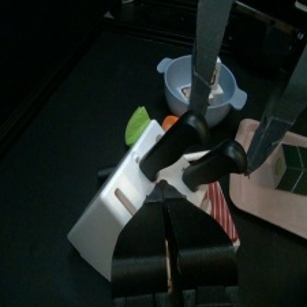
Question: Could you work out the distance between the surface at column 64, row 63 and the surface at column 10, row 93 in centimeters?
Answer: 12.2 cm

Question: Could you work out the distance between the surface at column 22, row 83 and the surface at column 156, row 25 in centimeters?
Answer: 35.4 cm

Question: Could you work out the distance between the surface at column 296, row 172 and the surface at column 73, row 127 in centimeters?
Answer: 34.0 cm

